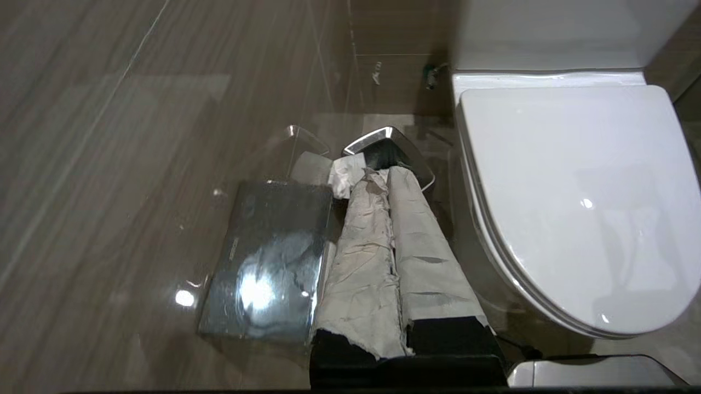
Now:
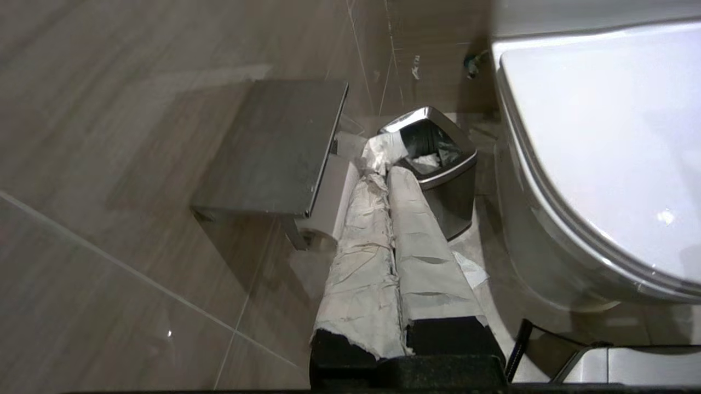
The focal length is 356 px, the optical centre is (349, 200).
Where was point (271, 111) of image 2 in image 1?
[262, 219]
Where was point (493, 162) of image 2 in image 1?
[446, 169]
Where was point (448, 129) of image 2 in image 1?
[406, 148]
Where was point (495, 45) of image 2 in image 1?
[455, 76]
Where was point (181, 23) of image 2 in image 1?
[183, 171]
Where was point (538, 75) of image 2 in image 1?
[492, 119]
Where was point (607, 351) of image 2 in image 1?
[533, 364]
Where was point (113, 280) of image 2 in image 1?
out of view
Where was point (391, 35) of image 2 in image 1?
[353, 42]
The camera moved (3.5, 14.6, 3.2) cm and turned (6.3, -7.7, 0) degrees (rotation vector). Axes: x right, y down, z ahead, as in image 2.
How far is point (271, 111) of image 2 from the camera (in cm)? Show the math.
In image 1: (262, 219)
Lens distortion: small
Without the rotation = (262, 219) rotated by (-6.3, 7.7, 0) degrees = (311, 258)
Shift in y = 258 − 111 = 147 px
Pixels from centre = 258 − 200 = 58 px
Depth = (focal length × move down − pixels from centre × move ahead) ÷ shift = (356 × 14.6 − 58 × 3.2) ÷ 147 = (5197.6 − 185.6) ÷ 147 = 5012 ÷ 147 = 34.1 cm
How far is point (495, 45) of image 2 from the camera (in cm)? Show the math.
In image 1: (455, 76)
Lens distortion: small
Without the rotation = (455, 76) rotated by (-6.3, 7.7, 0) degrees = (505, 113)
Shift in y = 113 − 45 = 68 px
Pixels from centre = 113 − 200 = -87 px
Depth = (focal length × move down − pixels from centre × move ahead) ÷ shift = (356 × 14.6 − (-87) × 3.2) ÷ 68 = (5197.6 − (-278.4)) ÷ 68 = 5476 ÷ 68 = 80.5 cm
